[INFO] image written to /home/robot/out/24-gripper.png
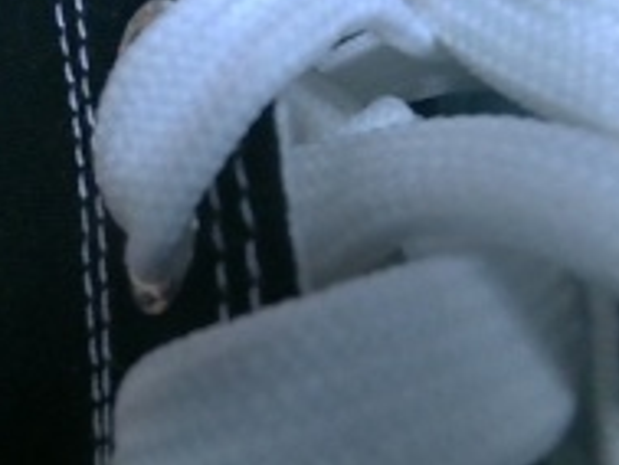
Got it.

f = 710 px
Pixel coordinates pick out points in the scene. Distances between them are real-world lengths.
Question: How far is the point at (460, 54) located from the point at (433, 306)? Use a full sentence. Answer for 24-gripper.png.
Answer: The estimated distance from the point at (433, 306) to the point at (460, 54) is 0.9 in.

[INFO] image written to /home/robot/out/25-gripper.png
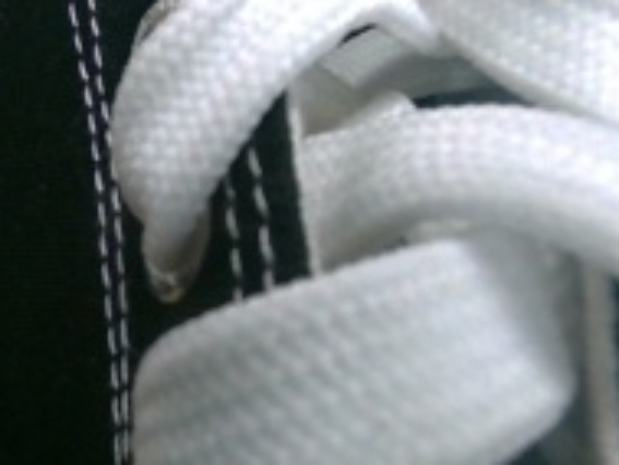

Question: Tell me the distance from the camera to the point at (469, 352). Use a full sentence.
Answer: The point at (469, 352) has a depth from the camera of 2.3 in.

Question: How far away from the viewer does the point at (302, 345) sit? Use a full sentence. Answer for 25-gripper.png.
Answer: The point at (302, 345) appears at a camera distance of 2.2 in.

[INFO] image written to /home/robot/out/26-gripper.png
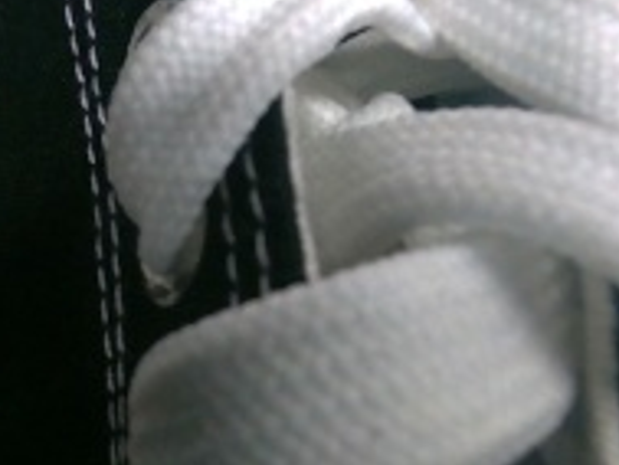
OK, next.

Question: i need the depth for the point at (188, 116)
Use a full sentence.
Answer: From the lens, the point at (188, 116) is about 2.5 in away.

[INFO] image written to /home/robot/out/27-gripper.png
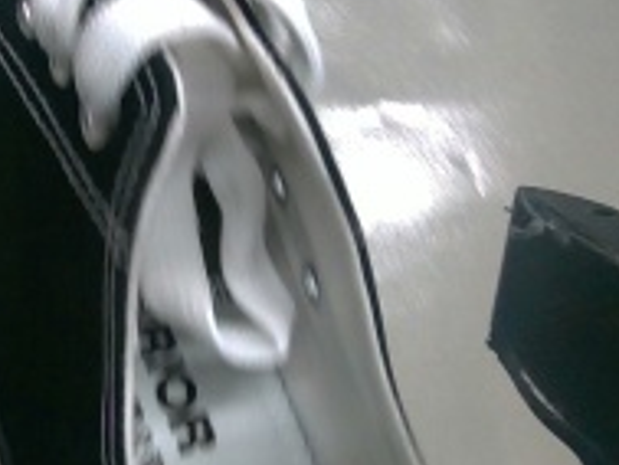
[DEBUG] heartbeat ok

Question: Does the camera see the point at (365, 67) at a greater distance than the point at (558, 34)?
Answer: no

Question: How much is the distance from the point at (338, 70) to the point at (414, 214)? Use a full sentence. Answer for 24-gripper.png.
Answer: Measured point to point, the point at (338, 70) and the point at (414, 214) are 0.7 in apart.

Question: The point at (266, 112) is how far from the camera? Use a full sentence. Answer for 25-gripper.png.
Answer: The distance from the camera to the point at (266, 112) is 2.4 in.

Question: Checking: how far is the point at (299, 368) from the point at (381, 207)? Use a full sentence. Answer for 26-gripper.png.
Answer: The actual distance between the point at (299, 368) and the point at (381, 207) is close to 0.6 in.

